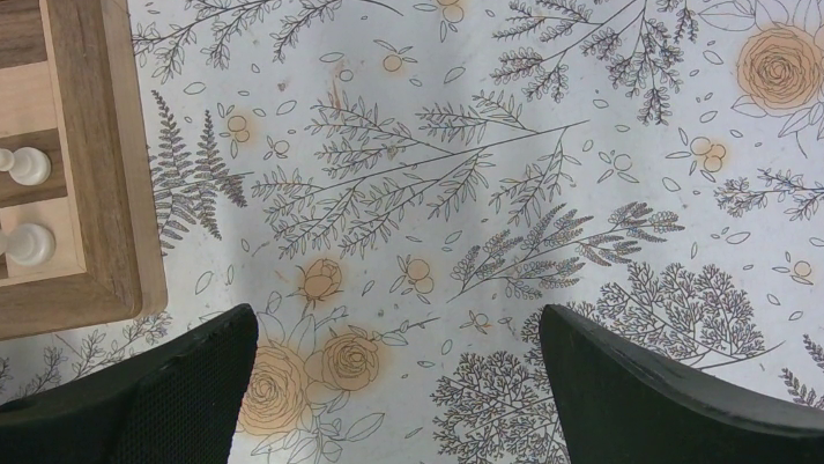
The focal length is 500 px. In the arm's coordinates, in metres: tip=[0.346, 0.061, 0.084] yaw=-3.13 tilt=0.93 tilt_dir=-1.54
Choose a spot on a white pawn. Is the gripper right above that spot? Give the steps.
White pawn: at (24, 163)
Spot straight below the gripper: (408, 307)
Gap right in the picture ≈ -0.156 m
Gap up in the picture ≈ 0.061 m
Picture right, in the arm's axes = (cos(yaw), sin(yaw)) = (cos(-3.13), sin(-3.13)) = (-1.000, -0.012)
Picture up, in the arm's axes = (-sin(yaw), cos(yaw)) = (0.012, -1.000)
Move = gap right × picture right + gap up × picture up = -0.156 × (-1.000, -0.012) + 0.061 × (0.012, -1.000) = (0.157, -0.059) m
Goal = tip + move = (0.346, 0.061) + (0.157, -0.059) = (0.503, 0.002) m
Length of the move = √(0.157² + (-0.059)²) = 0.168 m
Lined up (within 0.02 m)? 0.168 ≥ 0.02, so no
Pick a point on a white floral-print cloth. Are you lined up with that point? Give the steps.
White floral-print cloth: at (457, 147)
Spot straight below the gripper: (408, 307)
Gap right in the picture ≈ 0.023 m
Gap up in the picture ≈ 0.074 m
Picture right, in the arm's axes = (cos(yaw), sin(yaw)) = (cos(-3.13), sin(-3.13)) = (-1.000, -0.012)
Picture up, in the arm's axes = (-sin(yaw), cos(yaw)) = (0.012, -1.000)
Move = gap right × picture right + gap up × picture up = 0.023 × (-1.000, -0.012) + 0.074 × (0.012, -1.000) = (-0.022, -0.074) m
Goal = tip + move = (0.346, 0.061) + (-0.022, -0.074) = (0.324, -0.013) m
Length of the move = √((-0.022)² + (-0.074)²) = 0.077 m
Lined up (within 0.02 m)? 0.077 ≥ 0.02, so no
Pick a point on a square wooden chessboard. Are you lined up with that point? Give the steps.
Square wooden chessboard: at (21, 65)
Spot straight below the gripper: (408, 307)
Gap right in the picture ≈ -0.165 m
Gap up in the picture ≈ 0.105 m
Picture right, in the arm's axes = (cos(yaw), sin(yaw)) = (cos(-3.13), sin(-3.13)) = (-1.000, -0.012)
Picture up, in the arm's axes = (-sin(yaw), cos(yaw)) = (0.012, -1.000)
Move = gap right × picture right + gap up × picture up = -0.165 × (-1.000, -0.012) + 0.105 × (0.012, -1.000) = (0.166, -0.103) m
Goal = tip + move = (0.346, 0.061) + (0.166, -0.103) = (0.512, -0.042) m
Length of the move = √(0.166² + (-0.103)²) = 0.195 m
Lined up (within 0.02 m)? 0.195 ≥ 0.02, so no
